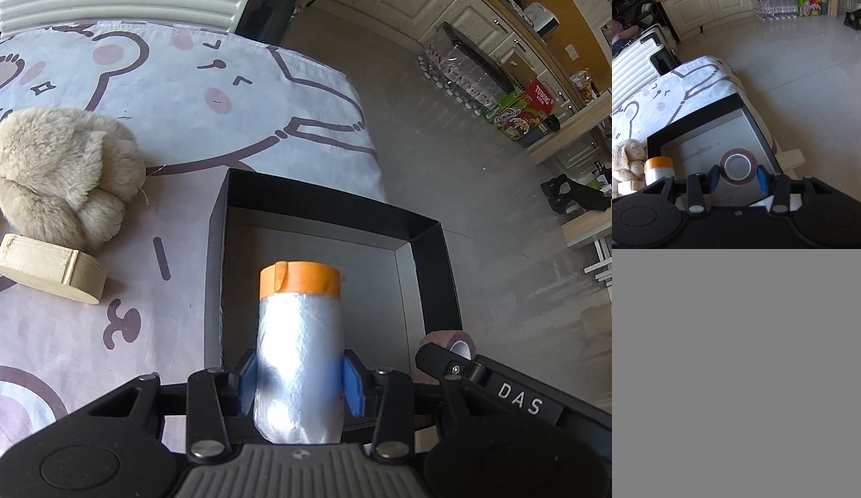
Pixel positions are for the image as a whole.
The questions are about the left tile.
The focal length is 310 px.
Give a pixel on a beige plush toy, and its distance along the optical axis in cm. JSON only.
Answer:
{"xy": [61, 174], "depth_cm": 15.7}

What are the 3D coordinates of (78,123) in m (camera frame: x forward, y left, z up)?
(0.171, 0.163, 0.097)

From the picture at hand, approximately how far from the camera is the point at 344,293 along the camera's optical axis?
0.28 m

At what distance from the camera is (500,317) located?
67.6 cm

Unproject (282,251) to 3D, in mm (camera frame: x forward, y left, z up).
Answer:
(267, 20, -2)

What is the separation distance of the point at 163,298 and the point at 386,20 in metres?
1.39

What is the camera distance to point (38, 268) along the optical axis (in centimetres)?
14.3

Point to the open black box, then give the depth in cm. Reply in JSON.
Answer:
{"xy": [431, 246], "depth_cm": 28.3}

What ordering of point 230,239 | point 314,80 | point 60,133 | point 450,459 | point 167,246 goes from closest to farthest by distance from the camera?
1. point 450,459
2. point 60,133
3. point 167,246
4. point 230,239
5. point 314,80

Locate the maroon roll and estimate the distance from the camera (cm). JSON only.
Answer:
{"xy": [448, 342], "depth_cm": 17.8}

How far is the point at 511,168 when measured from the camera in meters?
1.15

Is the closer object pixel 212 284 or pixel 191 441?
pixel 191 441

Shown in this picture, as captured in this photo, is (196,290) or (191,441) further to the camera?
(196,290)

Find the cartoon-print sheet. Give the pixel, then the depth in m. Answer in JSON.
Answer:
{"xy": [200, 85], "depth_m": 0.317}

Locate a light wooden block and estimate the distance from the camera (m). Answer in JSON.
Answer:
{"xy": [49, 269], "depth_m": 0.147}

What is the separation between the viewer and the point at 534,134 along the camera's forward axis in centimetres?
130.0

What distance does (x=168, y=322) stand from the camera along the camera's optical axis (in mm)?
206

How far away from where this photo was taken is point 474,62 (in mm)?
956

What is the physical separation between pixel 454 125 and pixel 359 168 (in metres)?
0.89

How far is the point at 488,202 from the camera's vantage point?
87.4 centimetres

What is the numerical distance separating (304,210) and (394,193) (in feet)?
1.50

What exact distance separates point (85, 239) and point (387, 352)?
0.890 feet
